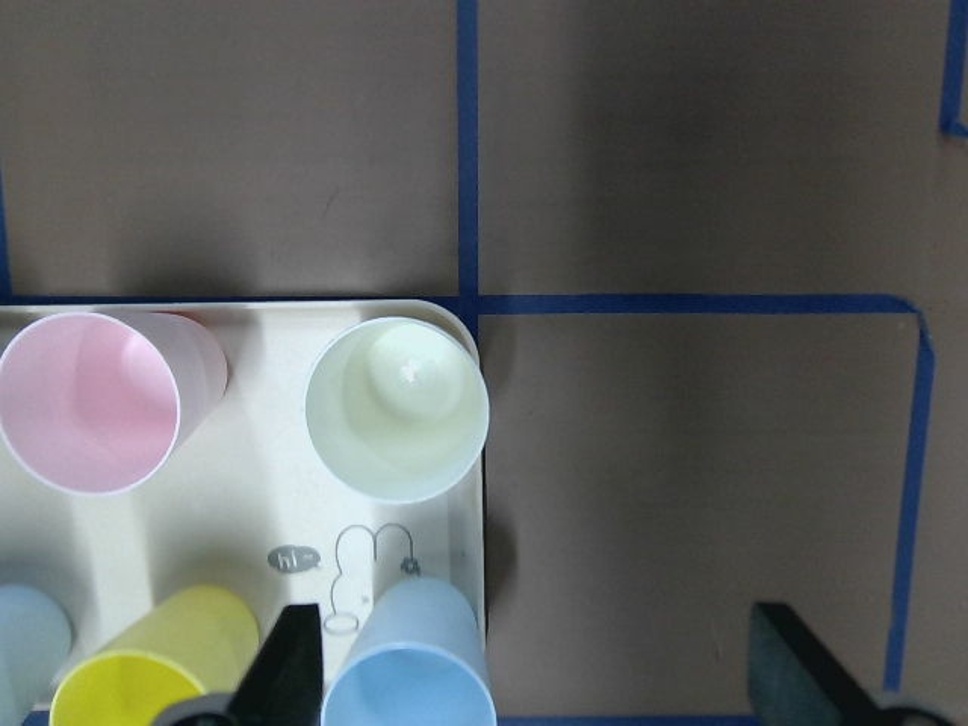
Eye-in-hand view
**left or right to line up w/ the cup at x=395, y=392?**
Left

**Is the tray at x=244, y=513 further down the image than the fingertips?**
No

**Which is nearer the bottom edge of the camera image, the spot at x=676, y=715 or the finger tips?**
The spot at x=676, y=715

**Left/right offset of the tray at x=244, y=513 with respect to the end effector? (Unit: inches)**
5.7 inches to the left

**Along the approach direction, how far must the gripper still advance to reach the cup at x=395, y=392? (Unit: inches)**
Around 8.3 inches

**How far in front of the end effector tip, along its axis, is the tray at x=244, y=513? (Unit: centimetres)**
Around 21.4 centimetres

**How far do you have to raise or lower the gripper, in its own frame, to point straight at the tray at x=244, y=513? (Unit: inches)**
1.8 inches down

